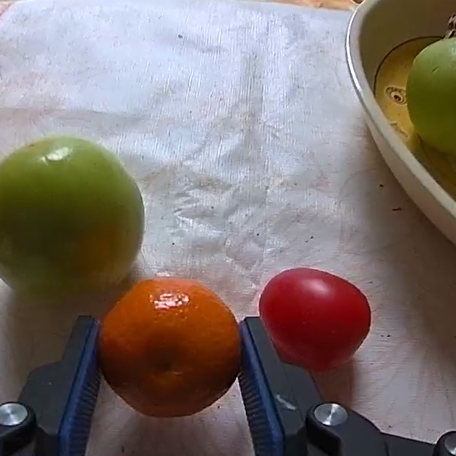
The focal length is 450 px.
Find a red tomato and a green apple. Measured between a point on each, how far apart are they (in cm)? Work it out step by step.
Red tomato: at (316, 315), depth ~ 12.1 cm
Green apple: at (63, 214), depth ~ 12.3 cm
Offset across the image ~ 7.8 cm
Depth offset = 12.3 - 12.1 = 0.2 cm
Total distance = sqrt(offset across the image**2 + depth offset**2) = sqrt(7.8**2 + 0.2**2) = 7.8 cm
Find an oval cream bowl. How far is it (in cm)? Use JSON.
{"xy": [401, 14], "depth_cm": 19.8}
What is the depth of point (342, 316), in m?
0.120
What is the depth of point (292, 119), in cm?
19.1
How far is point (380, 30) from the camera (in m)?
0.193
